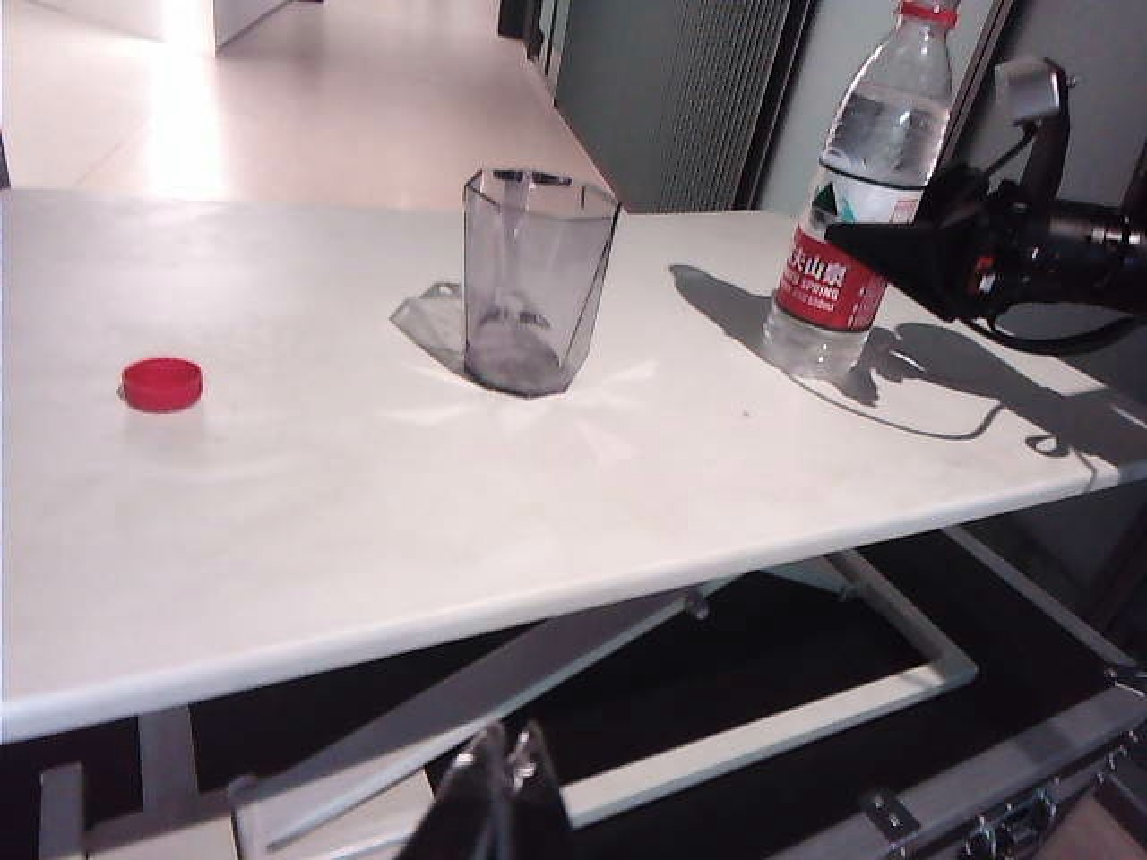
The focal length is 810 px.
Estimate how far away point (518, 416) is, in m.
0.428
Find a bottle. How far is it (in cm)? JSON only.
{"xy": [886, 135], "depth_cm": 45.4}
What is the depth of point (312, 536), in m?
0.323
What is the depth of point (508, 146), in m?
3.928
